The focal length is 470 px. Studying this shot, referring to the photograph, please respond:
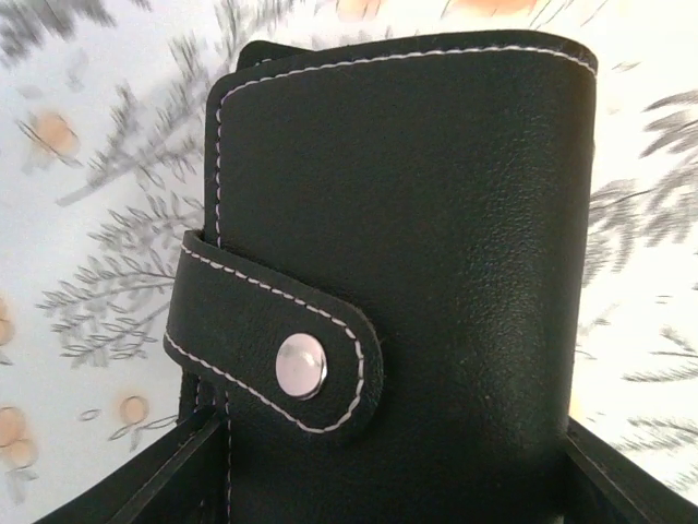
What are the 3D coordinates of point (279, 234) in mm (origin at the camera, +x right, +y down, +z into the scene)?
(-11, -5, 79)

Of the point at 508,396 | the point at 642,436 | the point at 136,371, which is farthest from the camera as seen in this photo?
the point at 136,371

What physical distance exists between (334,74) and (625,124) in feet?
0.323

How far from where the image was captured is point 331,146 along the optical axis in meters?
0.076

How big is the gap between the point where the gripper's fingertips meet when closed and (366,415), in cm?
2.9

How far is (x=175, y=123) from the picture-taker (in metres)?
0.150

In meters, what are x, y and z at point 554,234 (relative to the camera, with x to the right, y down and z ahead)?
(0.031, -0.004, 0.070)

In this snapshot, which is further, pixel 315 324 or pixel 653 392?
pixel 653 392

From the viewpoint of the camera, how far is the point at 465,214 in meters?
0.068

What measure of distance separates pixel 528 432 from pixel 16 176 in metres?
0.169

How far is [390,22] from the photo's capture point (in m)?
0.143

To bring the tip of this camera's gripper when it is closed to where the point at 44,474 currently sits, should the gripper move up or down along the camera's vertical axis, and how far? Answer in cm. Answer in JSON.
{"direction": "down", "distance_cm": 3.1}

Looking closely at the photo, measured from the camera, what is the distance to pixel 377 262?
72 mm

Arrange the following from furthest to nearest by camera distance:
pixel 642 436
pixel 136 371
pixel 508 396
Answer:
1. pixel 136 371
2. pixel 642 436
3. pixel 508 396

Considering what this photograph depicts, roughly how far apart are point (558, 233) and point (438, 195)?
0.064ft

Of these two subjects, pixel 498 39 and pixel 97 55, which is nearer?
pixel 498 39

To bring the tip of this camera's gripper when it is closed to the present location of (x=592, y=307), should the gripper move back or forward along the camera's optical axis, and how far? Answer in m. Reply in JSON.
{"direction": "forward", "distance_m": 0.033}

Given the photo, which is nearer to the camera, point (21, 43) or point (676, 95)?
point (676, 95)

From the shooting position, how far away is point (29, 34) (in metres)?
0.160

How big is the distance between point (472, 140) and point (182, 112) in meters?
0.112

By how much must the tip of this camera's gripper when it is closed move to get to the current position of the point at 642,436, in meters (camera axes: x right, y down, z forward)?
(0.074, 0.013, 0.029)

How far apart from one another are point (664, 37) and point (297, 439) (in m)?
0.147

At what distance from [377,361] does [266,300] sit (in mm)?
21

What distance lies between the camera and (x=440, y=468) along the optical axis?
69 mm

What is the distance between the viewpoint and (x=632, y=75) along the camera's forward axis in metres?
0.131

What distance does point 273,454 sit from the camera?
0.258 ft

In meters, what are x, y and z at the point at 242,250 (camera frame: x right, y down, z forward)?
(-0.018, -0.002, 0.083)
